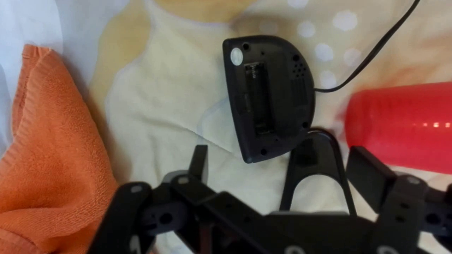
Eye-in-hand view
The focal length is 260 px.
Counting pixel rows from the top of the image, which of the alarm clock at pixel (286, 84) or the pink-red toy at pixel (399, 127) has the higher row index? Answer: the pink-red toy
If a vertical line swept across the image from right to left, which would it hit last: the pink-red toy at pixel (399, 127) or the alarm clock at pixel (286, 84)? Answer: the alarm clock
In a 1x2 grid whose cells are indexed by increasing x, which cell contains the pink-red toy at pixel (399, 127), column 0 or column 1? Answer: column 1
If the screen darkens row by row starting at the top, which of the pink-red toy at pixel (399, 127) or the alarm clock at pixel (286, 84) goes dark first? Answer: the alarm clock
